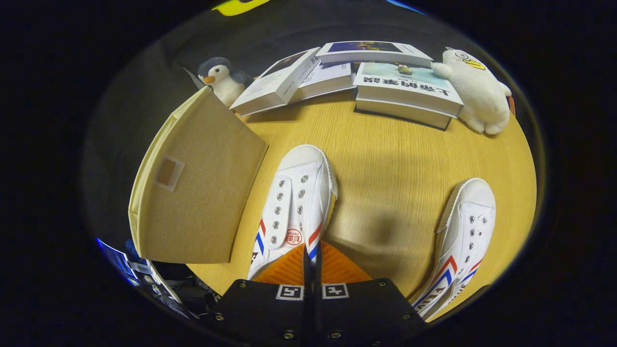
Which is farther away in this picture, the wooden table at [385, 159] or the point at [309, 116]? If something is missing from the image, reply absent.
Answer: the point at [309, 116]
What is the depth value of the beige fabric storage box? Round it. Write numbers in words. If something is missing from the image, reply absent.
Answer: sixteen centimetres
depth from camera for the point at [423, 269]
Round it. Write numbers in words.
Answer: thirteen centimetres
